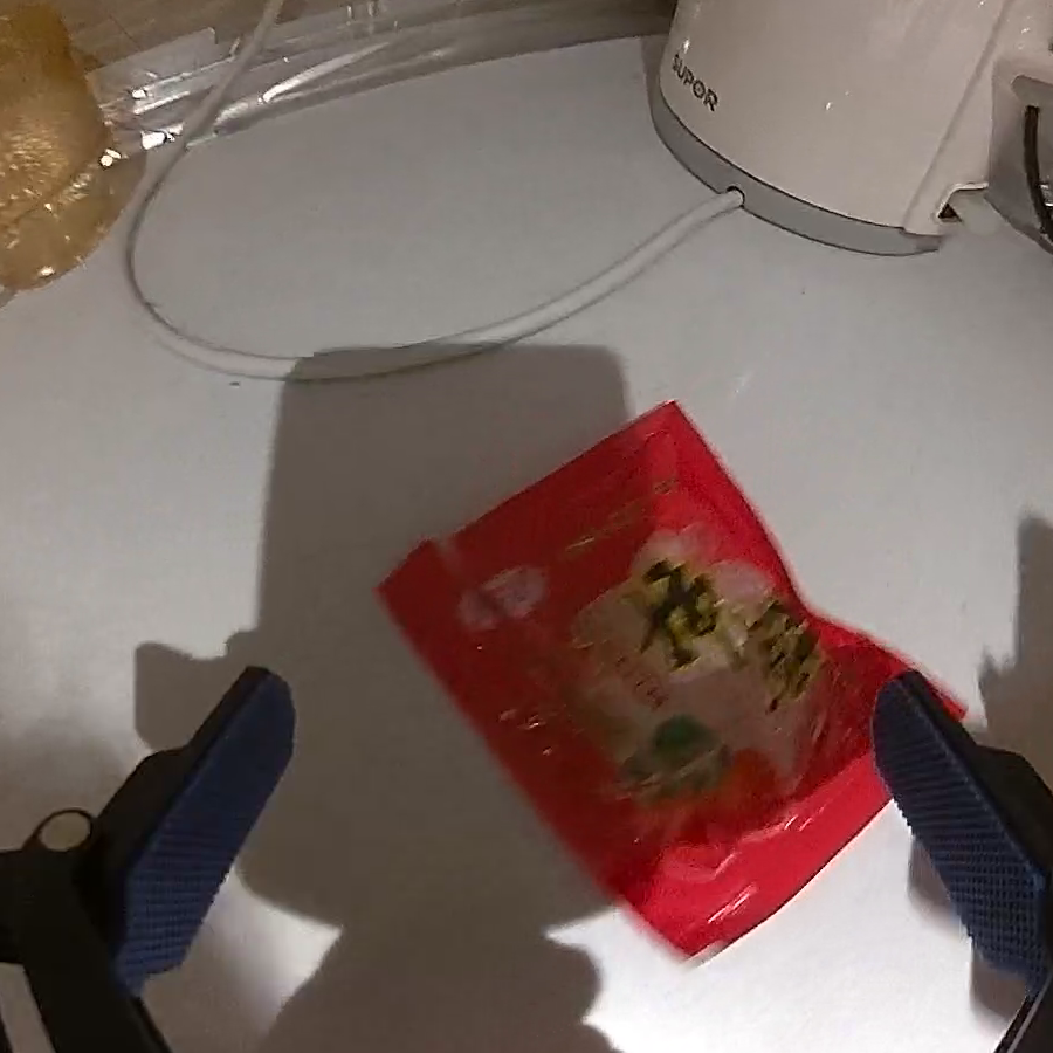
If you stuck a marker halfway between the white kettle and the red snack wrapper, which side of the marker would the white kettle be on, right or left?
right
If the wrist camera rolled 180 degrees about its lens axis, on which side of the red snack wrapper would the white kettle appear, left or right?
left
